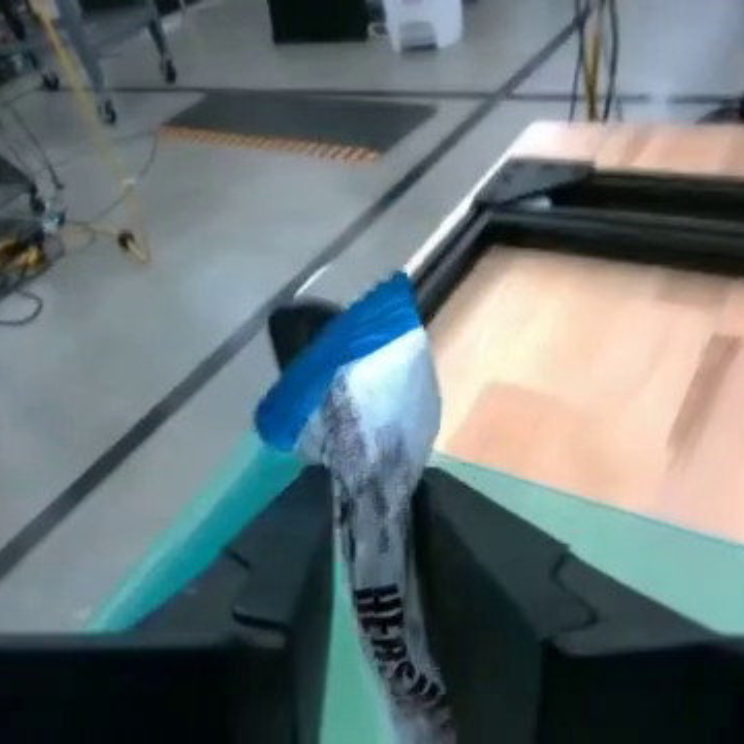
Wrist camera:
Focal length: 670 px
If you compare how far the teal bin at x=639, y=559 and the blue-and-white candy bar at x=368, y=422 are from the gripper's fingertips, which one is farther? The teal bin
Using the blue-and-white wrapper at x=385, y=618 as the baseline, is the teal bin at x=639, y=559 closer to the camera or farther from it? Farther
With respect to the blue-and-white wrapper at x=385, y=618, does the blue-and-white candy bar at x=368, y=422 appear down or up in the frame? Up
The blue-and-white wrapper at x=385, y=618 stays where it is. Does the teal bin at x=639, y=559 need to be moved left or right to reach it? Left
